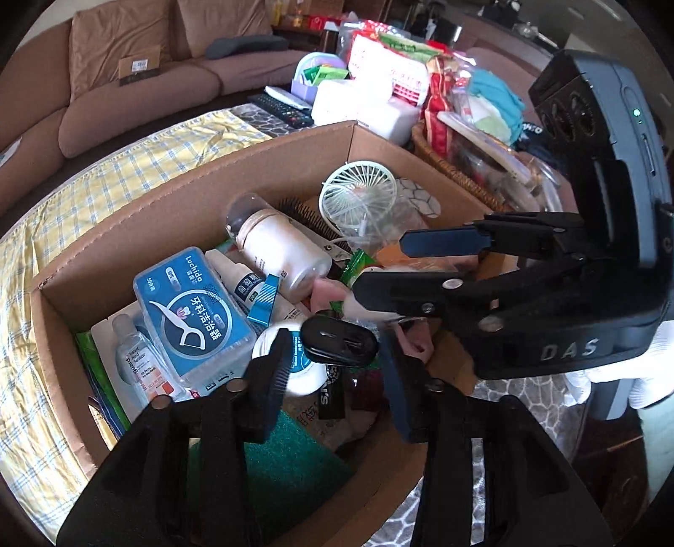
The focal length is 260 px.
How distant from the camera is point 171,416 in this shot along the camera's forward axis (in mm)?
60

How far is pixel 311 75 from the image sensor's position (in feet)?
1.432

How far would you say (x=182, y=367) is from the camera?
124 mm

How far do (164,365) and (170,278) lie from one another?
59mm

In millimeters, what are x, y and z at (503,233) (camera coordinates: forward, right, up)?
(132, 102, 23)

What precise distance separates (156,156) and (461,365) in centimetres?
45.6

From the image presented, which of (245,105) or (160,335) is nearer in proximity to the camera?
(160,335)

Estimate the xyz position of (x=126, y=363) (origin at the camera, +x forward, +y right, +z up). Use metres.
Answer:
(0.126, -0.141, -0.062)

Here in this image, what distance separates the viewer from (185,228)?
0.601 ft

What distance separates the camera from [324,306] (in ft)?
0.645

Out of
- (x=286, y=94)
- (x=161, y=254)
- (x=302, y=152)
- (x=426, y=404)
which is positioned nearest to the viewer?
(x=426, y=404)

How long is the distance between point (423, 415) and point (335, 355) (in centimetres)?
5.1

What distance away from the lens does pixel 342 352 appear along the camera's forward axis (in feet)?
0.365

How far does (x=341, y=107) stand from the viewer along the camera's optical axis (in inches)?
15.28

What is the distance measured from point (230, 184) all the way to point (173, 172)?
0.181m

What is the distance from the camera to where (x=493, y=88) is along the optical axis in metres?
0.911

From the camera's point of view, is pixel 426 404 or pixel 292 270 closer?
pixel 426 404

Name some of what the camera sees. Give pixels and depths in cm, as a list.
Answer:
- mint fan [358, 196]: 25.7 cm
- white bottle [278, 248]: 18.9 cm
- cardboard box [270, 168]: 22.2 cm
- blue floss-pick box [190, 312]: 14.5 cm
